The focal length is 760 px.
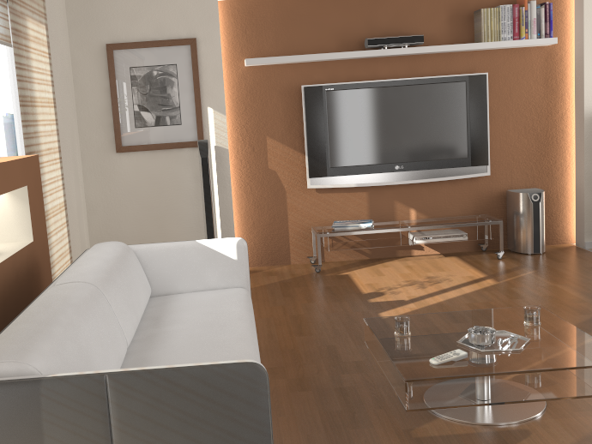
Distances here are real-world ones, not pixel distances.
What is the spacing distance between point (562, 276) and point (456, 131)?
62.4 inches

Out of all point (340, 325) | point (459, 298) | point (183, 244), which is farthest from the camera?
point (459, 298)

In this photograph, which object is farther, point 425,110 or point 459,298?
point 425,110

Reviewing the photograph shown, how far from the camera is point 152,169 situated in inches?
248

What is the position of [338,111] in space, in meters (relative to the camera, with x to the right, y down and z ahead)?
(0.36, -0.95, 6.52)

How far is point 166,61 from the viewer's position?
20.3 ft

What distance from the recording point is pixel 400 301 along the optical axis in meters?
5.31

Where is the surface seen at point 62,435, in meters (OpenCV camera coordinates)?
(-0.67, 0.61, 2.13)

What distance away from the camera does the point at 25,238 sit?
4181 mm

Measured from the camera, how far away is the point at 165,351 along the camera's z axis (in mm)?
3235

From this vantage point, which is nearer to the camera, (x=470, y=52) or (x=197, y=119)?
(x=197, y=119)

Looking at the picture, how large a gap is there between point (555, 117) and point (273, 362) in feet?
12.9

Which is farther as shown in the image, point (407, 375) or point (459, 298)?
point (459, 298)

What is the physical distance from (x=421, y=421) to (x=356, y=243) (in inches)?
134

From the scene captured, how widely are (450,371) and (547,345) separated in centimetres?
53

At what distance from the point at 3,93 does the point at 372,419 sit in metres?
3.31

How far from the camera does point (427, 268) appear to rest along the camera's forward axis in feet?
20.6

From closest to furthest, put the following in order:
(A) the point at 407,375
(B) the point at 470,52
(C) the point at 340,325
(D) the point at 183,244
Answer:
1. (A) the point at 407,375
2. (D) the point at 183,244
3. (C) the point at 340,325
4. (B) the point at 470,52

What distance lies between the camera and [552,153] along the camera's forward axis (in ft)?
22.4

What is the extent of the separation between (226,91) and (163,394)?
4.65m

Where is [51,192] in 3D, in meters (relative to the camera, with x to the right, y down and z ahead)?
(-1.65, -0.20, 5.05)

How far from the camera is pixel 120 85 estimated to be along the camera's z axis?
6166 millimetres

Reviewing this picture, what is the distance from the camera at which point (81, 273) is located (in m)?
3.32
